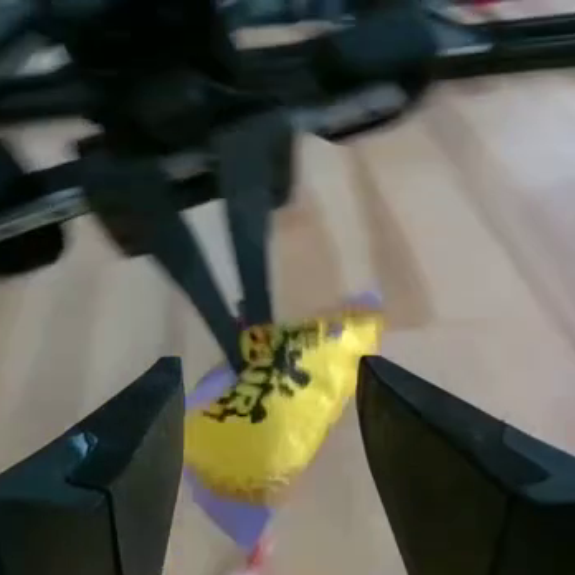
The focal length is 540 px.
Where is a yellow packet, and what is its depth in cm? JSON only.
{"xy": [256, 435], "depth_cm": 14.1}
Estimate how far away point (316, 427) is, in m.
0.143
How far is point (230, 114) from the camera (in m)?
0.183
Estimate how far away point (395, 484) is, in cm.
9.2
